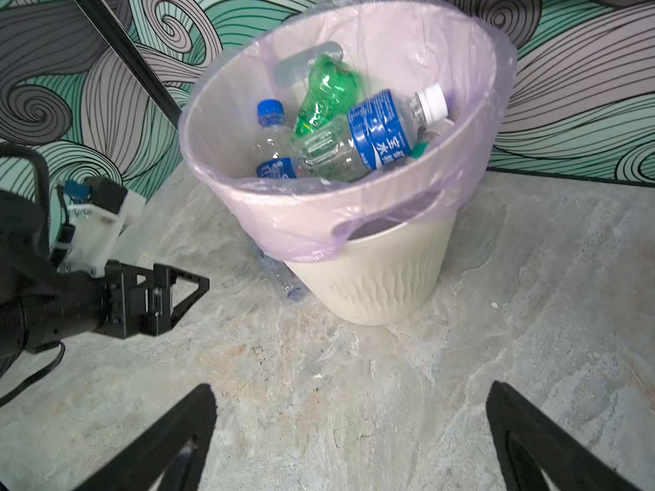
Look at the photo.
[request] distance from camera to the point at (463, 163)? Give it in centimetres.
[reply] I'd say 17.2 cm.
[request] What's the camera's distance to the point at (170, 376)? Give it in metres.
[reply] 0.471 m or so.
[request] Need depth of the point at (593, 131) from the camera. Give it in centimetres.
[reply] Around 40.9 cm.
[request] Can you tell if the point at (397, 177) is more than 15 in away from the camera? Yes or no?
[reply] No
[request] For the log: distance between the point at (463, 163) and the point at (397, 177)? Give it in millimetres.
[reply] Straight line: 50 mm.
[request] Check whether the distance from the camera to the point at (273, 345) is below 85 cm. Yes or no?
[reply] Yes
